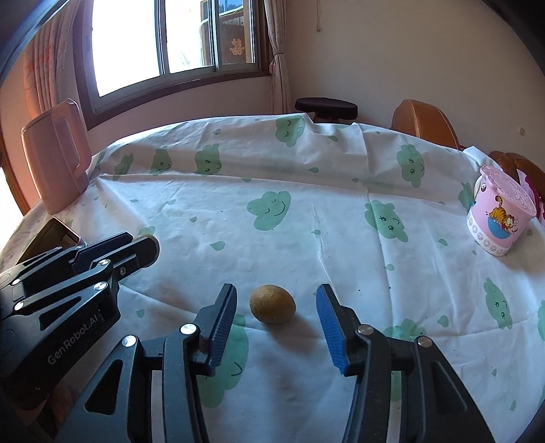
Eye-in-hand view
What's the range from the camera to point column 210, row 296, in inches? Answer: Looks like 5.7 in.
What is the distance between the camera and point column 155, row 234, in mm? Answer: It's 191 mm away.
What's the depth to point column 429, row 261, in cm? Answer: Depth: 15.7 cm.
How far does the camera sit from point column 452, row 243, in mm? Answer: Estimated at 172 mm.
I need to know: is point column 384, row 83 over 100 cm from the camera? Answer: yes
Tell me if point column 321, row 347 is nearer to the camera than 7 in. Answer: yes
